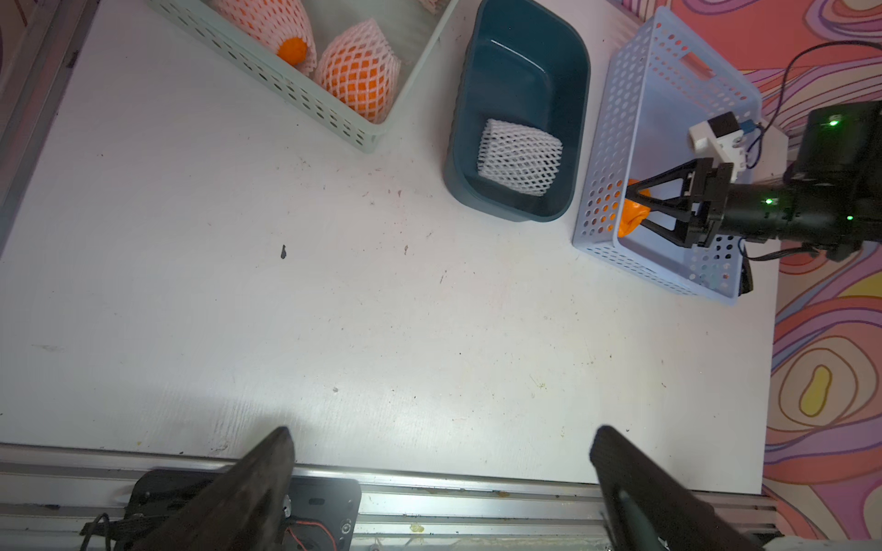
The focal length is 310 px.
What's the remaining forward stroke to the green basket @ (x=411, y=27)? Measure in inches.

roughly 15.7 in

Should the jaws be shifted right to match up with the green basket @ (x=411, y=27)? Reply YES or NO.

NO

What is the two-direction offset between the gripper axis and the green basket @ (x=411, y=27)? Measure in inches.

left: 1.5 in, up: 6.6 in

